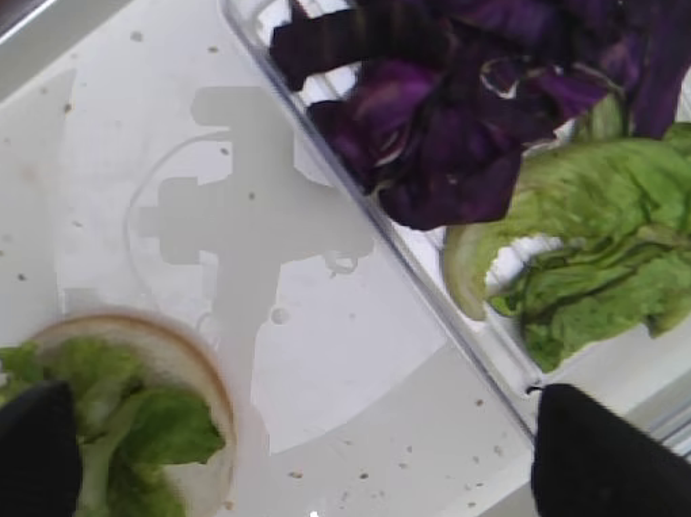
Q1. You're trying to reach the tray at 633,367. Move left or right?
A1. It's right for the tray at 633,367.

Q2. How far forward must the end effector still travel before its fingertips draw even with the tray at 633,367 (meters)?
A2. 0.124 meters more.

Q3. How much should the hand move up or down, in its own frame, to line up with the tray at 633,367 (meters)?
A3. It's 0.062 meters down in the gripper's frame.

